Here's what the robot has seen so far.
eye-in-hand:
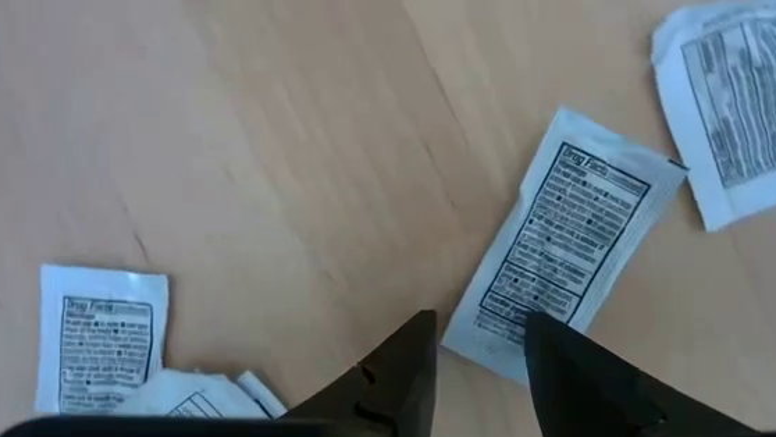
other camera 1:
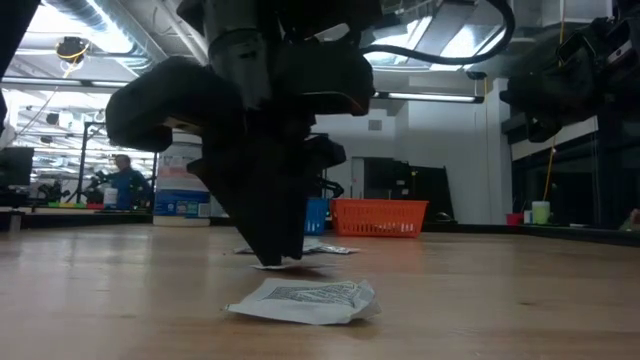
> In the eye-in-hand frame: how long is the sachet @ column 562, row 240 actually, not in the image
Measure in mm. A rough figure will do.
61 millimetres
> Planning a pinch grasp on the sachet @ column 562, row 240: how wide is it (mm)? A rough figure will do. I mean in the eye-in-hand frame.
29 millimetres
